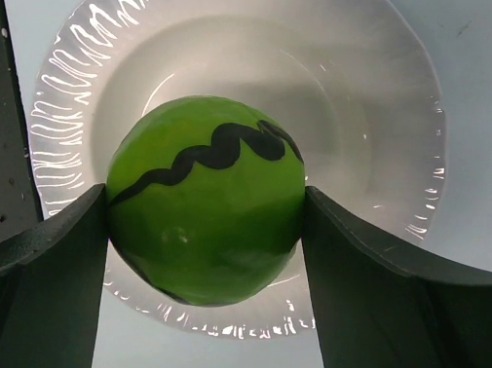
(1) Does the green fruit seen at <205, 183> have to move farther from or closer to the camera to get to the plate seen at <259, 22>? Format: JSON
Solution: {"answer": "farther"}
(2) Compared to the green fruit seen at <205, 183>, is the plate seen at <259, 22> down or up on screen? Format: JSON
Solution: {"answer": "up"}
(3) Is the green fruit seen at <205, 183> less than 0.033 metres in width? Format: JSON
Solution: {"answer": false}
